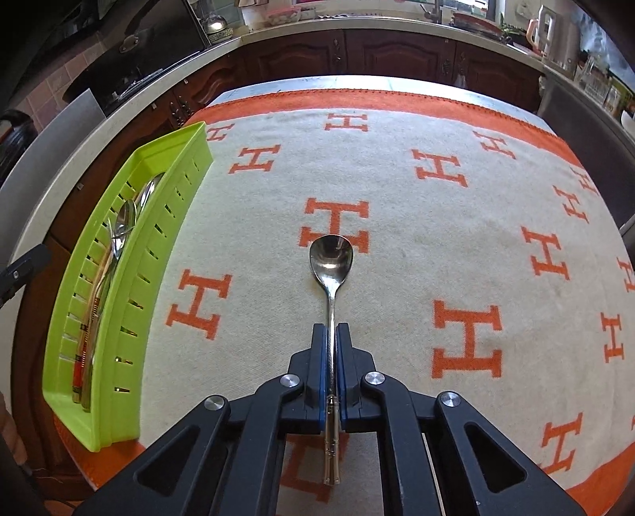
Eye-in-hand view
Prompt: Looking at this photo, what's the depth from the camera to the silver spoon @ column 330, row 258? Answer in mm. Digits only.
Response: 149

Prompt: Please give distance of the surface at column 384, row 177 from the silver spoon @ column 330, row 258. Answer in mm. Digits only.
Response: 90

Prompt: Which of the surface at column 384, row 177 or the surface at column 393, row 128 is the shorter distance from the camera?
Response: surface at column 384, row 177

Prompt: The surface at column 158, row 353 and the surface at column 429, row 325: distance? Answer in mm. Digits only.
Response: 180

